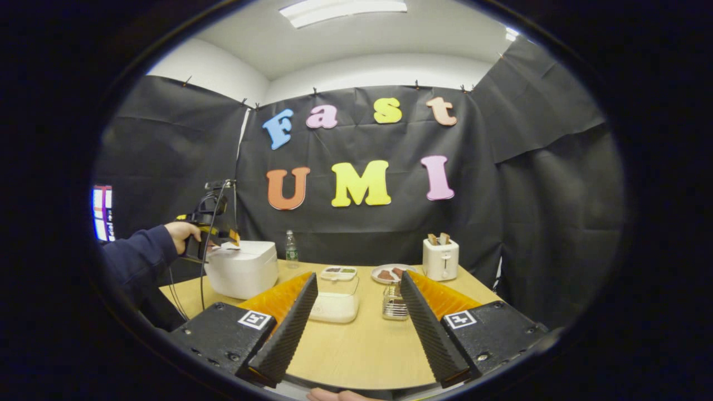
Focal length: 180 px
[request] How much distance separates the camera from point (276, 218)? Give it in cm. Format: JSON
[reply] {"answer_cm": 104.9}
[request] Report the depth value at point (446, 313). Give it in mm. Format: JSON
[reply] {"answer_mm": 79}
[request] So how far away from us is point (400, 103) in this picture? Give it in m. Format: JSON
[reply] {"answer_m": 1.082}
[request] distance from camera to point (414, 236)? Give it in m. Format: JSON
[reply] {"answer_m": 0.965}
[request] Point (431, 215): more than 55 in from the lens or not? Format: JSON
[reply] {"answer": false}
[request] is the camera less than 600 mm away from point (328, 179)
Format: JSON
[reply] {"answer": false}
